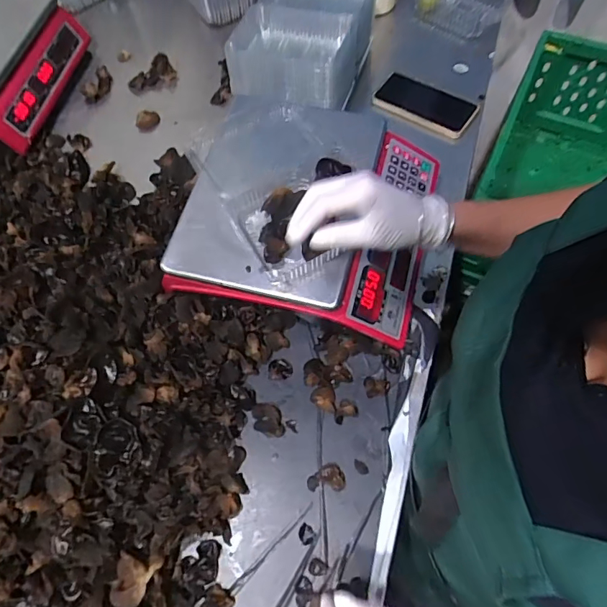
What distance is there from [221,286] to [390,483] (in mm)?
303

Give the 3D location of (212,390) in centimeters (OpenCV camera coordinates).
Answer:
(-10.8, 10.4, 56.0)

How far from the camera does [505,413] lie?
11.04 inches

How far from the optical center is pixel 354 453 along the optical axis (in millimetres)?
557

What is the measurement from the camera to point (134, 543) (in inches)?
19.87

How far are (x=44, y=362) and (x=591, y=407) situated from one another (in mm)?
505

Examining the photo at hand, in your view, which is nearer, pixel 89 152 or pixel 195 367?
pixel 195 367

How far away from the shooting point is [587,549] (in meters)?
0.225

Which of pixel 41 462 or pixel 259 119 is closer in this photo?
pixel 41 462

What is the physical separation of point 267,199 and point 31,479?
39.6 centimetres

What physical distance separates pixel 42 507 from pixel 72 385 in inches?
4.95

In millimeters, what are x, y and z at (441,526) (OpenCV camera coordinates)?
(126, 204, 429)

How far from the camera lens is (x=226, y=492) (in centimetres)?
52.7

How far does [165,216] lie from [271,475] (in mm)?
409

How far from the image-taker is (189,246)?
1.856 feet

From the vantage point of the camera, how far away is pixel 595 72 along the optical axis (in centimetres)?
81.4

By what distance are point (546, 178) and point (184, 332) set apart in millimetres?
766

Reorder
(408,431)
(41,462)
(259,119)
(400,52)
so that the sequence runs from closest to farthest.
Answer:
(41,462), (408,431), (259,119), (400,52)

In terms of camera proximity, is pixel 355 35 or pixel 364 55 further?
pixel 364 55

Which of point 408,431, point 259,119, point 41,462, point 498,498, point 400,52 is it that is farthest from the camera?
point 400,52

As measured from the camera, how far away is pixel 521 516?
0.840 feet

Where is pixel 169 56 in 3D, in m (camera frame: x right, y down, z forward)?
(-0.247, -0.455, 0.869)

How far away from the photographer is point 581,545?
22.7 cm
